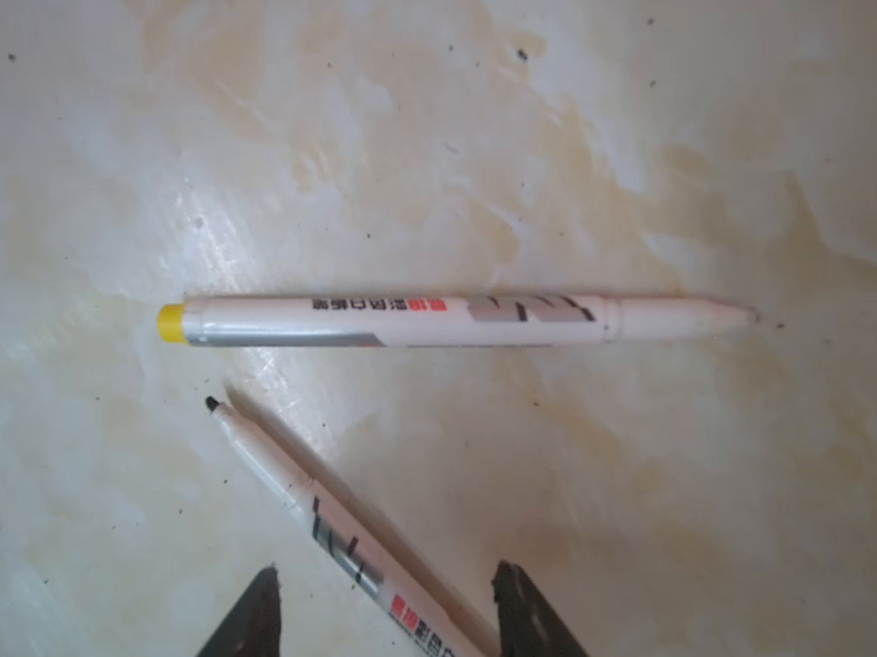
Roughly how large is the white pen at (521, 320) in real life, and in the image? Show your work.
Physical size ≈ 13.3 cm
Edges: (157, 322), (756, 320)
Apparent size = √((756 - 157)² + (322 - 320)²) = 599 px
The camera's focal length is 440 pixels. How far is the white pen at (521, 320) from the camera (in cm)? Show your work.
Depth = focal length · physical size / apparent size = 440 · 13.3 / 599 = 9.8 cm
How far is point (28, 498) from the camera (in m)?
0.130
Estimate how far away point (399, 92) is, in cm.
9.5
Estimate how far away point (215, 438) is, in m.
0.117
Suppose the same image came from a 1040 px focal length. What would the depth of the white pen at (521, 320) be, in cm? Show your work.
Depth = focal length · physical size / apparent size = 1040 · 13.3 / 599 = 23.1 cm
